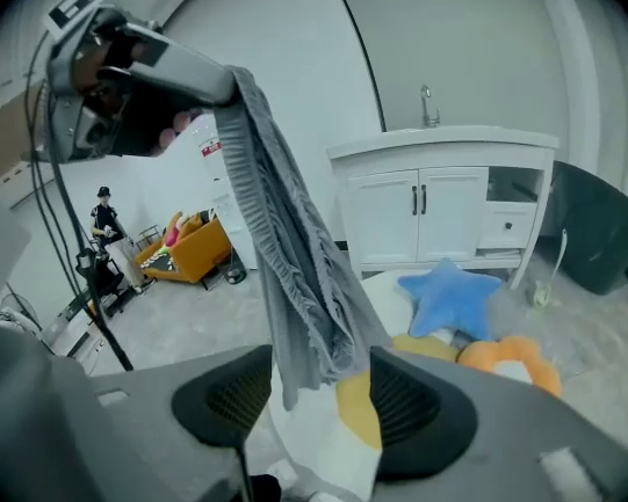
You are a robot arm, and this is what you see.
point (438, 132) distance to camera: 0.47 m
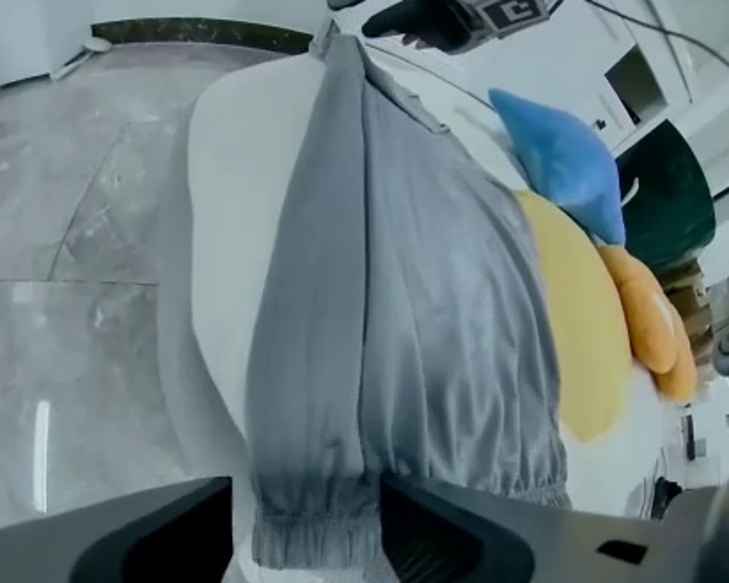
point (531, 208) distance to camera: 0.37 m
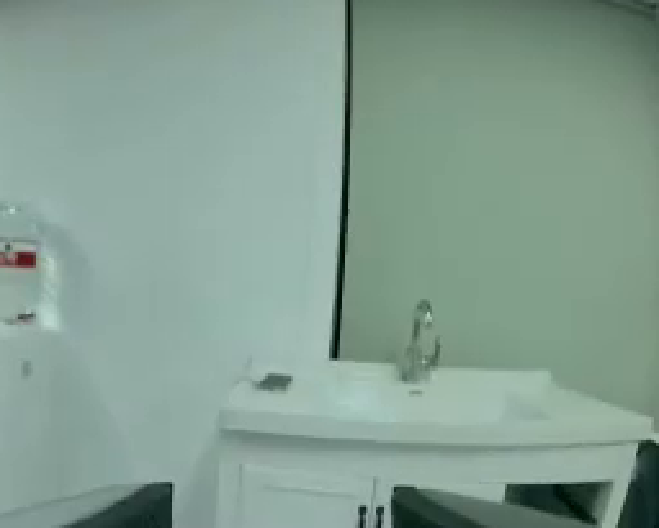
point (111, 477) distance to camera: 1.20 m
